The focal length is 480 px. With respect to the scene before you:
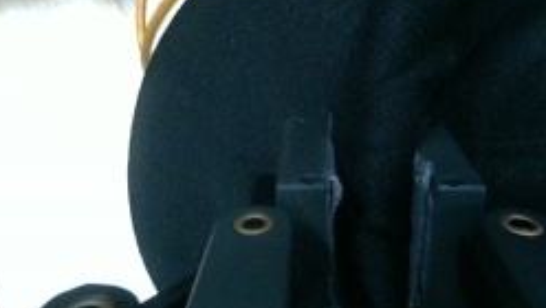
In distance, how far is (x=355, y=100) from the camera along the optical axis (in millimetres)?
96

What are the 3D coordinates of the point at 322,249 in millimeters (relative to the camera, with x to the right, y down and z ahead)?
(9, 16, 83)

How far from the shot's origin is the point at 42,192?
0.394 meters

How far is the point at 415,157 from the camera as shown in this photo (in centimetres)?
9.0

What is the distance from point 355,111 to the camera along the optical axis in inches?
3.78

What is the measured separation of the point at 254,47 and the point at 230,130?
1.09 inches

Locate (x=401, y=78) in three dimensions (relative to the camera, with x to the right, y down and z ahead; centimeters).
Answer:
(2.5, -1.5, 9.2)

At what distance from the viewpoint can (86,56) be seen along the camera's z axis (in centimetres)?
41.5

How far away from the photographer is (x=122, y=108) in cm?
40.7

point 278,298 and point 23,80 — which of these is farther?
point 23,80

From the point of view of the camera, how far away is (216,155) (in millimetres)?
155

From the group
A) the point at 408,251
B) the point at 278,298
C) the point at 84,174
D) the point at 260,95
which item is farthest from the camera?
the point at 84,174

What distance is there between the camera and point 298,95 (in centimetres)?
14.5

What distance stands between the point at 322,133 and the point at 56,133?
0.356 m

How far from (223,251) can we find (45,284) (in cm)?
36.3

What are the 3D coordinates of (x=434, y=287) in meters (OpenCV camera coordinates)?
(0.028, 0.023, 0.082)

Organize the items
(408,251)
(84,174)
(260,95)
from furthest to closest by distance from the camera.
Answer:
(84,174) > (260,95) > (408,251)

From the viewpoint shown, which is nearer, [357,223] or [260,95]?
[357,223]

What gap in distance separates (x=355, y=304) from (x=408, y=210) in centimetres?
2.1

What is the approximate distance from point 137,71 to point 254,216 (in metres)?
0.362

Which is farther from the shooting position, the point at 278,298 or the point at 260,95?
the point at 260,95

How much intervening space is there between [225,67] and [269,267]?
3.97 inches

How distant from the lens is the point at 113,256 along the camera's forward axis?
38.6 centimetres
